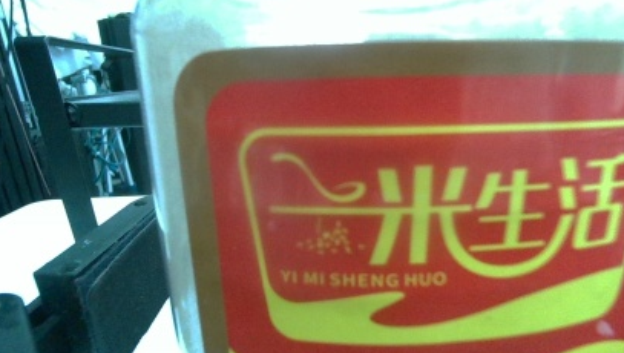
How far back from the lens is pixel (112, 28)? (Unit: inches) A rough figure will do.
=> 78
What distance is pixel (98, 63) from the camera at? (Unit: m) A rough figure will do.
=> 2.12
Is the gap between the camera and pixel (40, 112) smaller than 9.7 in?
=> yes
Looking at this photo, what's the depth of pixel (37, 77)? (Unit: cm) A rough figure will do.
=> 16
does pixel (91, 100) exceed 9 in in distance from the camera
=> no
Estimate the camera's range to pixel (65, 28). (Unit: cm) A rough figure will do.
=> 215
